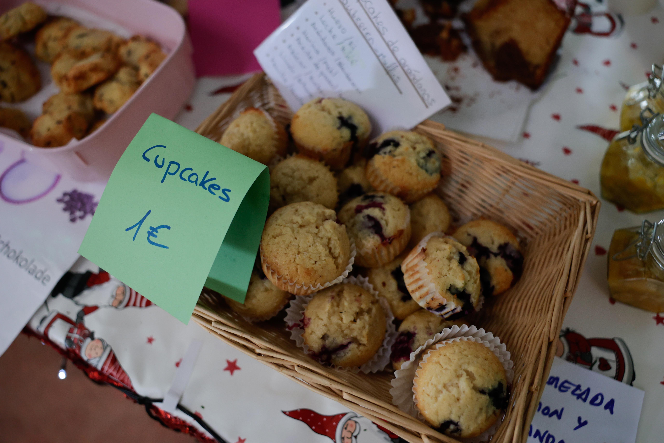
Along the camera's viewing axis, the blueberry muffin at pixel 461,388 is 25.9 cm out.
Looking at the cupcake in paper liner at pixel 344,326 and the small paper card at pixel 180,217, the one further back is the cupcake in paper liner.
Width-wise, the small paper card at pixel 180,217 comes in at 9.0 cm.
The physical width of the cupcake in paper liner at pixel 344,326 comes out to 7.2 cm.
To grasp the blueberry muffin at pixel 461,388, the gripper must open about 5.5 cm.
